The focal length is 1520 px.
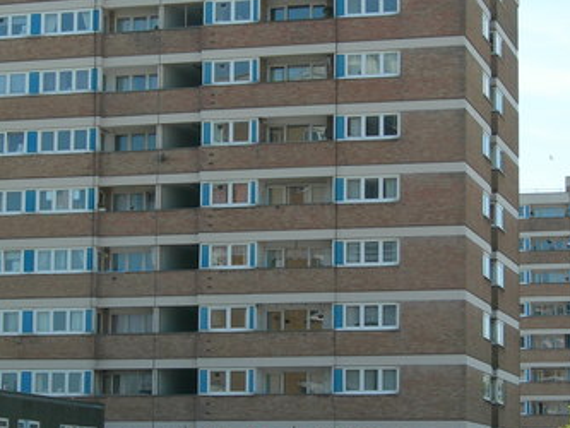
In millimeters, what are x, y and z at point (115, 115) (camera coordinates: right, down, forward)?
(-7925, -4598, 71110)

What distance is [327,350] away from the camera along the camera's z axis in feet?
219

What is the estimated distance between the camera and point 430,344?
65508 millimetres

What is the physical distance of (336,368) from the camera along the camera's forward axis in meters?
66.6

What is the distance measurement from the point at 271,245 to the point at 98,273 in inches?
324

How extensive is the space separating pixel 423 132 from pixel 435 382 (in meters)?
10.9

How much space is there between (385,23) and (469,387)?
16607 millimetres

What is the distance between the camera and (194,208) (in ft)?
231

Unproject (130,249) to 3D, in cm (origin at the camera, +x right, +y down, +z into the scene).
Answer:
(-720, 164, 7087)

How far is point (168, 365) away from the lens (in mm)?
68864

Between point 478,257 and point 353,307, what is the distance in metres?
6.34

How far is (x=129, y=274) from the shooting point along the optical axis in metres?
69.9

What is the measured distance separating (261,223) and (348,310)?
5634mm

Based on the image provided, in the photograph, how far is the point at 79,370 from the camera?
69.4m

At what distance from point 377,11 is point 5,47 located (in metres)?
17.9

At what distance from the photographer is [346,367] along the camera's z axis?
66.5 meters

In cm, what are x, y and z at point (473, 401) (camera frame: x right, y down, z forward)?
(825, 821, 6630)

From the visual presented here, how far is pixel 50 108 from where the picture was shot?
7172 cm
